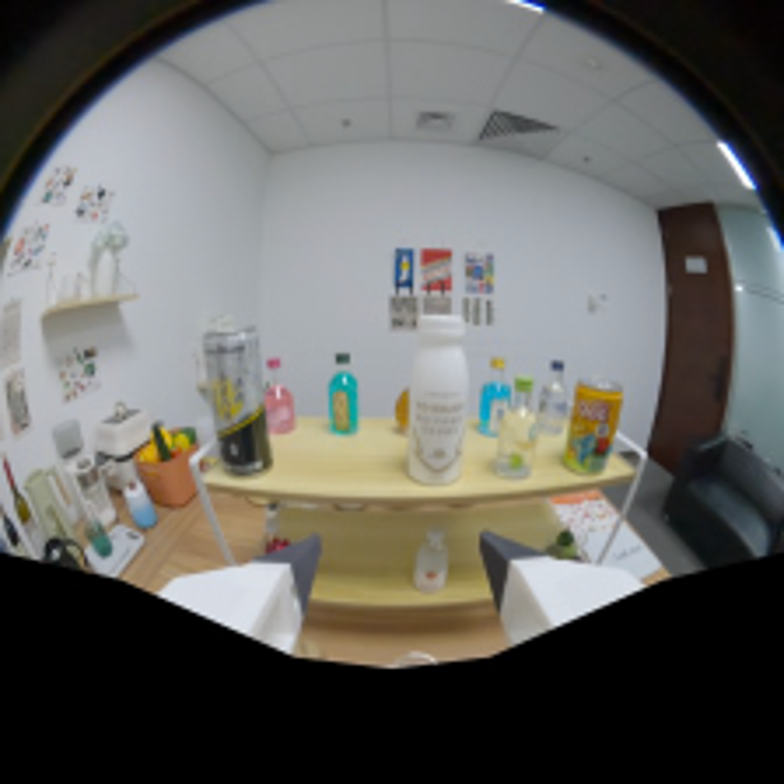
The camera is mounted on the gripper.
Any idea how wide the white plastic bottle at (439, 379) is?
Options: 0.9 in | 1.9 in | 3.9 in | 8.3 in
Answer: 1.9 in
